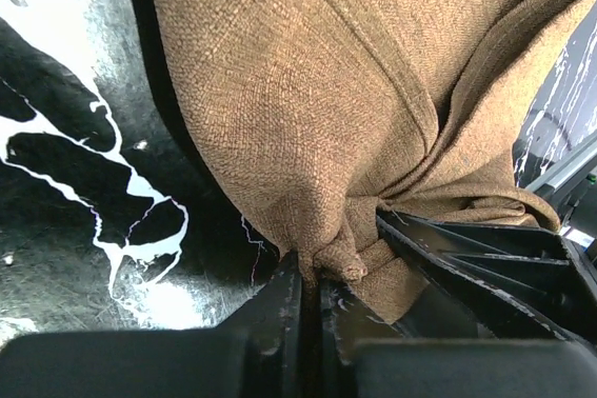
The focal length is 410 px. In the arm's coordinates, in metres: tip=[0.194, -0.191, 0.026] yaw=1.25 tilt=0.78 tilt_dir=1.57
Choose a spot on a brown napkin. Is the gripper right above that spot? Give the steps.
Brown napkin: at (350, 83)
Going straight down, the gripper lands at: (283, 238)
Error right in the image: about 0.028 m
Error up in the image: about 0.055 m
Image right, in the arm's axes = (cos(yaw), sin(yaw)) = (cos(1.25), sin(1.25)) = (0.315, 0.949)
Image up, in the arm's axes = (-sin(yaw), cos(yaw)) = (-0.949, 0.315)
Move = error right * image right + error up * image up = 0.028 * (0.315, 0.949) + 0.055 * (-0.949, 0.315) = (-0.043, 0.044) m
Goal = tip + move = (0.194, -0.191) + (-0.043, 0.044) = (0.151, -0.147) m
Distance to move = sqrt((-0.043)^2 + 0.044^2) = 0.062 m
Lined up (within 0.02 m)? 0.062 >= 0.02, so no
